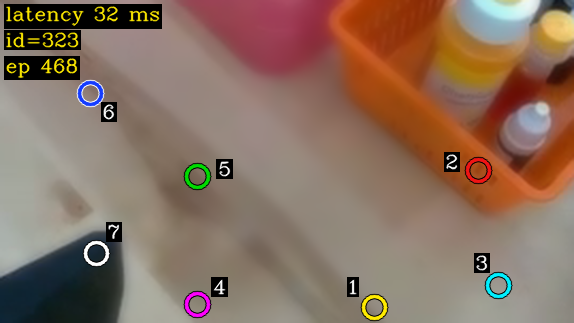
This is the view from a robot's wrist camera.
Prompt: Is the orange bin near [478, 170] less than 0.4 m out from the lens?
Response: Yes

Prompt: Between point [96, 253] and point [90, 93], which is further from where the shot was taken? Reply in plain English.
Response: Point [90, 93] is the more distant one.

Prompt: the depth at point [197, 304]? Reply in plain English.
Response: Roughly 0.282 m from the viewpoint.

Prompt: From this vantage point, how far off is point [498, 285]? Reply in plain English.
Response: 0.295 m from the camera.

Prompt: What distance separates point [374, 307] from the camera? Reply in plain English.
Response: It's roughly 0.287 m from the lens.

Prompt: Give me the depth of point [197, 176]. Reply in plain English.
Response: 0.307 m, roughly.

